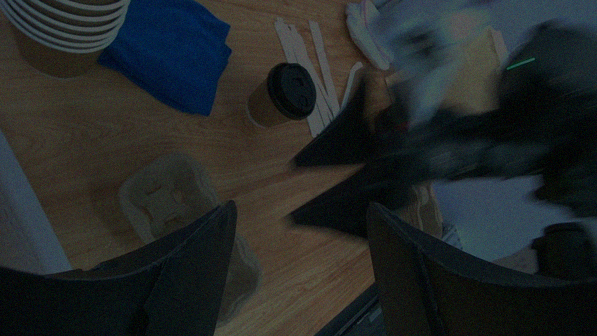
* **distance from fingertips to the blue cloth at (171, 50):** 36.0 centimetres
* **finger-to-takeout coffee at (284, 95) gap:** 30.8 centimetres
